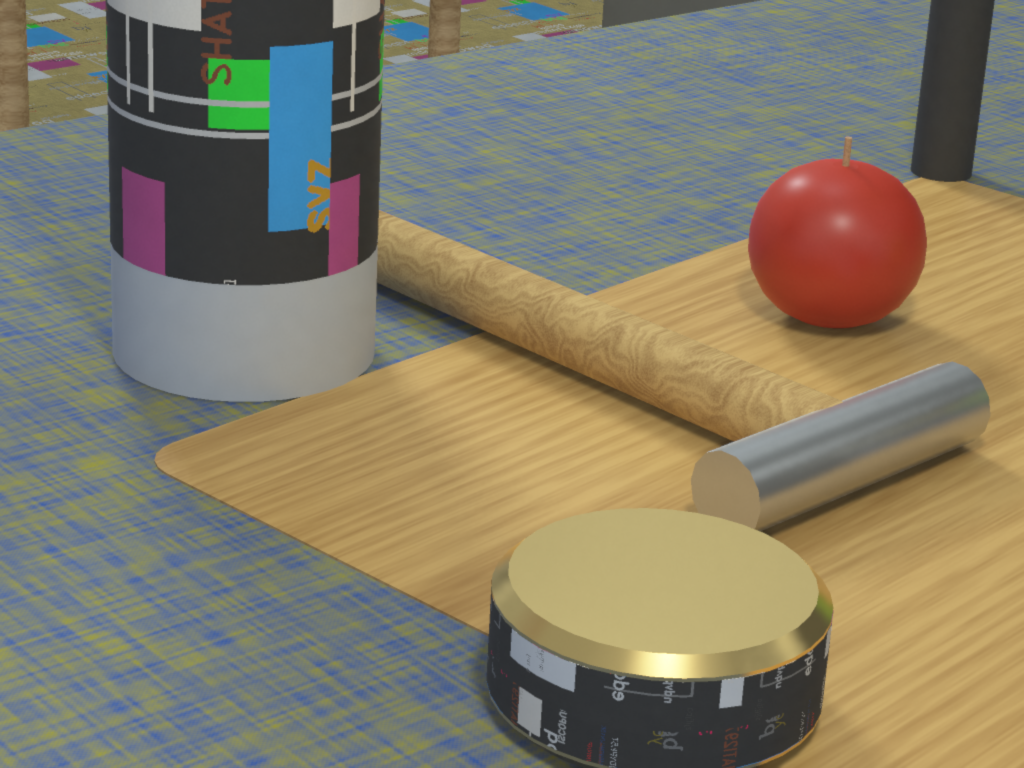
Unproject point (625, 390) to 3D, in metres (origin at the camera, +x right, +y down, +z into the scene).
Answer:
(0.037, 0.002, 0.767)

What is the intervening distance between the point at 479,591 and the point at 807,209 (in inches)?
9.08

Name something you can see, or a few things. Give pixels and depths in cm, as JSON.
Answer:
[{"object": "hammer", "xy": [700, 384], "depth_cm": 73.9}]

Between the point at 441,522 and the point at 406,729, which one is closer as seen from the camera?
the point at 406,729

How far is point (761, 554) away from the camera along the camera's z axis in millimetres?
598

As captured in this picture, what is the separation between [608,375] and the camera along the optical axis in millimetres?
768

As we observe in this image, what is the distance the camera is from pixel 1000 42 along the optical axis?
1.231 metres

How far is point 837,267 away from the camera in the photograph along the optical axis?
2.652ft

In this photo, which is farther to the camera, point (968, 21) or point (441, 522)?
point (968, 21)

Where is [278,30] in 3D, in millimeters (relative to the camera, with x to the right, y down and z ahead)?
(-70, -107, 711)

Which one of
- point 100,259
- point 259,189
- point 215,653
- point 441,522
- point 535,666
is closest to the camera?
point 535,666

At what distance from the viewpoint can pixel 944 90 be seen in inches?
38.98

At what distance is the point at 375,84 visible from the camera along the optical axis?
74.8 cm

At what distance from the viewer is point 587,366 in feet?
2.540

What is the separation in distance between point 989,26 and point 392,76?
0.288 metres

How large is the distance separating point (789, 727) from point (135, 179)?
0.293m

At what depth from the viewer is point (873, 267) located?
2.654 feet

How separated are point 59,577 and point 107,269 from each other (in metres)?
0.239
